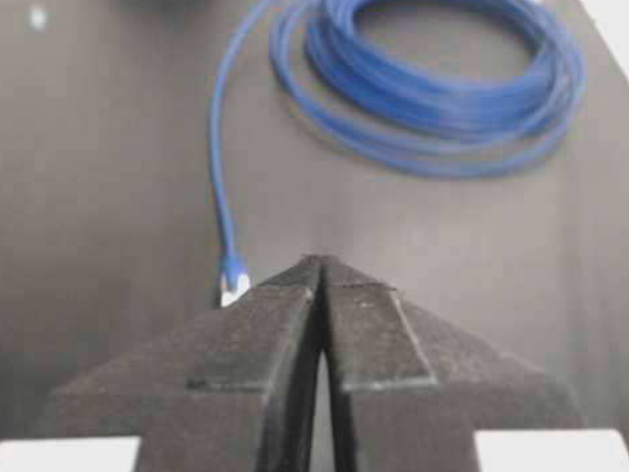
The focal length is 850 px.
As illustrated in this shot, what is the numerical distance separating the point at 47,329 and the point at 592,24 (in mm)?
450

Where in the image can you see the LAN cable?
(428,53)

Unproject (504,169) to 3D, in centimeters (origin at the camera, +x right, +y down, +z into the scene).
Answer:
(11.0, -3.9, 48.7)

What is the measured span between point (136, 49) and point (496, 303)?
0.916 feet

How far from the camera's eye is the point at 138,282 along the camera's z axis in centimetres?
39.7

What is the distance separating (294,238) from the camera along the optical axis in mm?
428

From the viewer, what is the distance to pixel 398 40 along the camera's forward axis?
585 mm

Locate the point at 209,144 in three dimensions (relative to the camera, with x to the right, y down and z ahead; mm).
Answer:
(-59, -51, 473)

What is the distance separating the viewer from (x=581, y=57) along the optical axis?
0.585m

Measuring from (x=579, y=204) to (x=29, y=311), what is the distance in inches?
11.64

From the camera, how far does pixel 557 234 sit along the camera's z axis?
0.452 metres

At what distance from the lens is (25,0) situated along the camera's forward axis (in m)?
0.560

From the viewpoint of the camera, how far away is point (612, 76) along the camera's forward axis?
1.875 ft

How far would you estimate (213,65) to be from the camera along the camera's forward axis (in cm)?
53.0

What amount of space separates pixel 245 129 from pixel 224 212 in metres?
0.076
